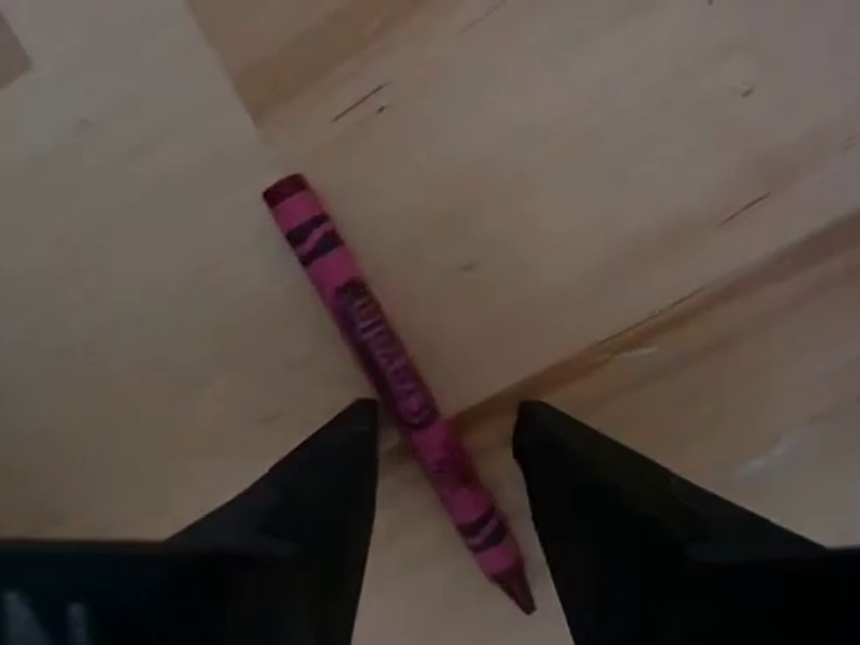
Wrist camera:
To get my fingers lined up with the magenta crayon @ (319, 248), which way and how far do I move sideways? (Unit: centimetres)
It's 2.3 cm to the left.

